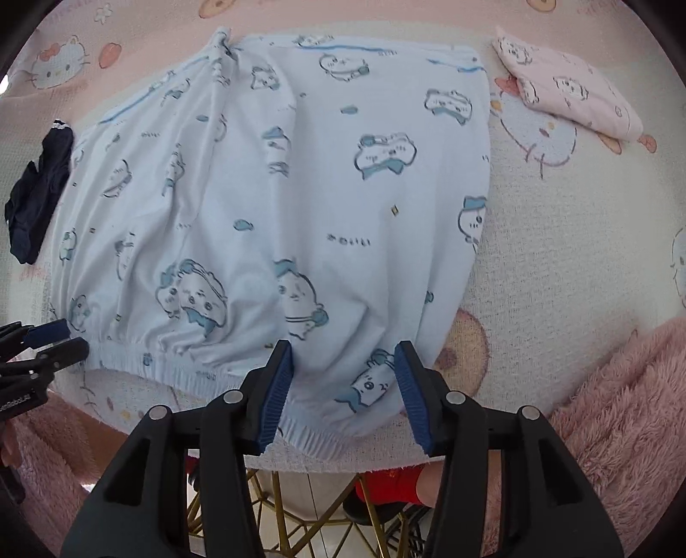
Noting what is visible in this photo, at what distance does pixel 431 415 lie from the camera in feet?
0.220

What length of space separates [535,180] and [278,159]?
147 millimetres

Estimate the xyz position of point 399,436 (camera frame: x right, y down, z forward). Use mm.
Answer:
(29, 74, 115)

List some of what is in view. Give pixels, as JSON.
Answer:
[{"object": "folded pink garment", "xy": [570, 94]}, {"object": "fluffy pink sleeve", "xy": [621, 386]}]

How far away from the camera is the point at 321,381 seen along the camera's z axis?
112 mm

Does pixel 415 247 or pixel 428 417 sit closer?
pixel 428 417

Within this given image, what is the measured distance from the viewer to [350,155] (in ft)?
0.396

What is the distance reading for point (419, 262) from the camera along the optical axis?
0.114 metres

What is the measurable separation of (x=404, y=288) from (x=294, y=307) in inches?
1.92

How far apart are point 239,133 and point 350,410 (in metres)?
0.159

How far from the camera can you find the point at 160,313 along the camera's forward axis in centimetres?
12.1

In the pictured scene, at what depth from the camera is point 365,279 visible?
4.43 inches

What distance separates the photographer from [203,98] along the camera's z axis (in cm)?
12.8

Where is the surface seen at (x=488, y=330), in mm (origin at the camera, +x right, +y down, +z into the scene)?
(73, 20, 115)

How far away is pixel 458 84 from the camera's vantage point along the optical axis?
0.376 ft

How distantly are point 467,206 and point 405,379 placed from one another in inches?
3.28

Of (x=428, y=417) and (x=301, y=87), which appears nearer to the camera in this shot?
(x=428, y=417)
